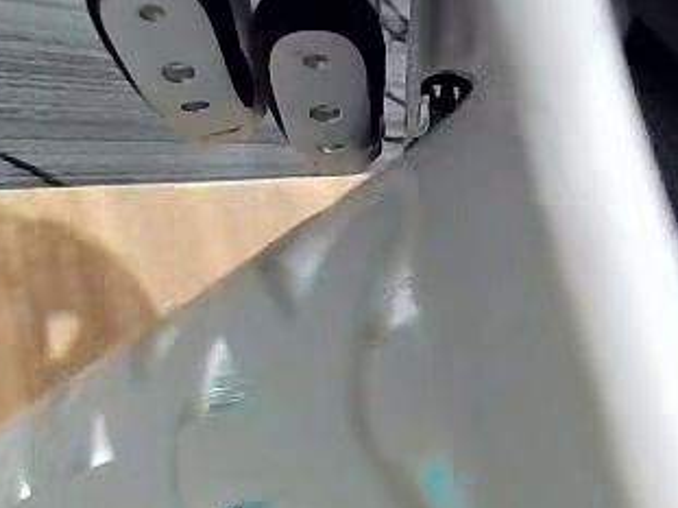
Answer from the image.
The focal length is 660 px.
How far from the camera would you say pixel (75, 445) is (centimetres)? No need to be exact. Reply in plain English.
Pixel (75, 445) is at a depth of 10cm.

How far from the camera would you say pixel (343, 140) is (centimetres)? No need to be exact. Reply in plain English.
Pixel (343, 140) is at a depth of 13cm.

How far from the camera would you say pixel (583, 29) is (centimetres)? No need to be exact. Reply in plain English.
Pixel (583, 29) is at a depth of 5cm.

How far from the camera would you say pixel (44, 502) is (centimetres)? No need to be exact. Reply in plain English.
Pixel (44, 502) is at a depth of 11cm.

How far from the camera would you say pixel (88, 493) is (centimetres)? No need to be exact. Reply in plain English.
Pixel (88, 493) is at a depth of 10cm.

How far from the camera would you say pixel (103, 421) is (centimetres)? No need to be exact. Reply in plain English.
Pixel (103, 421) is at a depth of 10cm.

